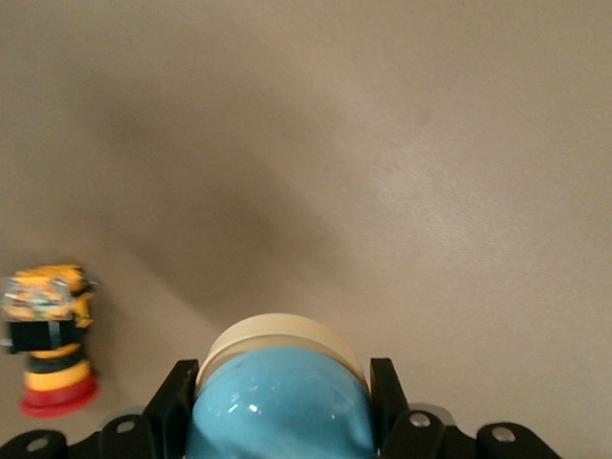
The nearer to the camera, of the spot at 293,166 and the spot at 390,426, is the spot at 390,426.
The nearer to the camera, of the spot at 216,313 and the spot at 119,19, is the spot at 119,19.
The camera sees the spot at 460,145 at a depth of 23.5 cm.
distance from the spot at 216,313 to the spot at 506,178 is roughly 18.1 cm
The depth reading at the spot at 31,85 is 23.0 cm.
